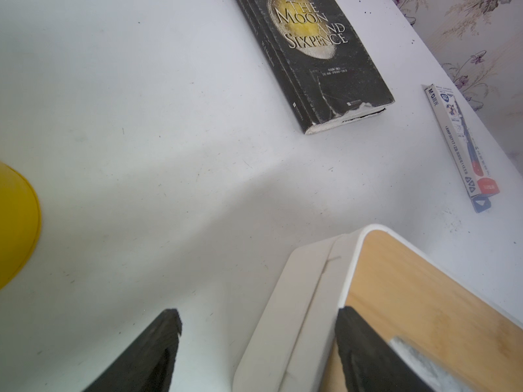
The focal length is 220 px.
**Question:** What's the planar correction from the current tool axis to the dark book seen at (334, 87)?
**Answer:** right 8.9 cm, then up 7.5 cm

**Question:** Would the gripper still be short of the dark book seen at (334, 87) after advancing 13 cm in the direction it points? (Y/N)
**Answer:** Y

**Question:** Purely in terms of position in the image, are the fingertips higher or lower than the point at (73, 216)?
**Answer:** lower

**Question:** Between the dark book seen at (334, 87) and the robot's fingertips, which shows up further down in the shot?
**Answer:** the robot's fingertips

